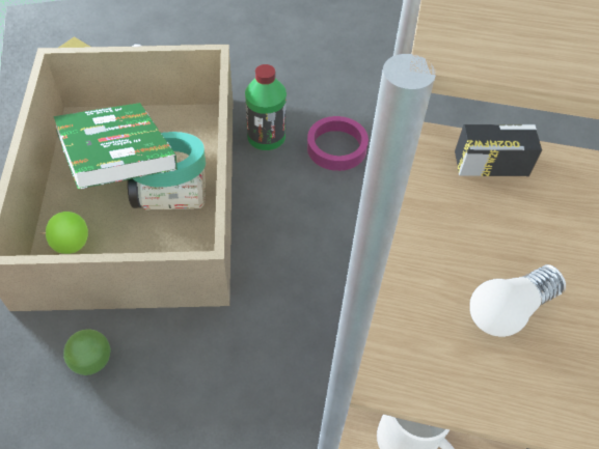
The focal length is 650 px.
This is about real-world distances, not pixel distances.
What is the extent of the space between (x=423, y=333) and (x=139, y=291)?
1.470 feet

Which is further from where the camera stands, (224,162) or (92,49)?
(92,49)

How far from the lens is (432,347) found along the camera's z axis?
0.505 m

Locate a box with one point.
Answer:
(497, 150)

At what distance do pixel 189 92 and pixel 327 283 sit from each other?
0.414 meters

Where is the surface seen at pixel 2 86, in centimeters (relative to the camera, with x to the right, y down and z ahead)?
(-52.4, -24.4, 111.7)

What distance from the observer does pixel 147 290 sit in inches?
32.99

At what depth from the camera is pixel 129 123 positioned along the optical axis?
3.054ft

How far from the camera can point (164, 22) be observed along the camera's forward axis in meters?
1.229

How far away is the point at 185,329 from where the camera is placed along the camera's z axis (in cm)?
85.9

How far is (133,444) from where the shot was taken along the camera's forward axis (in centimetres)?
77.0

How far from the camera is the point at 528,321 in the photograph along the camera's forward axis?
1.708 ft

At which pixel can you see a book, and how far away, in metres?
[113,145], 0.871 metres

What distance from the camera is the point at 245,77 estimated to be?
114.5 centimetres

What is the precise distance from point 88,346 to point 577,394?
548mm

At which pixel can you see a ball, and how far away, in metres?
[86,352], 0.779 metres

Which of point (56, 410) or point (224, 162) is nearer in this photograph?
point (56, 410)

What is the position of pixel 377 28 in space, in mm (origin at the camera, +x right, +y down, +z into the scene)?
(147, -373, 1232)

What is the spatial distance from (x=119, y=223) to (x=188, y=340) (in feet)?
0.725

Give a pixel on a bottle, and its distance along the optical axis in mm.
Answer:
(266, 110), 973 mm

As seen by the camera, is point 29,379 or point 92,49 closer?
point 29,379
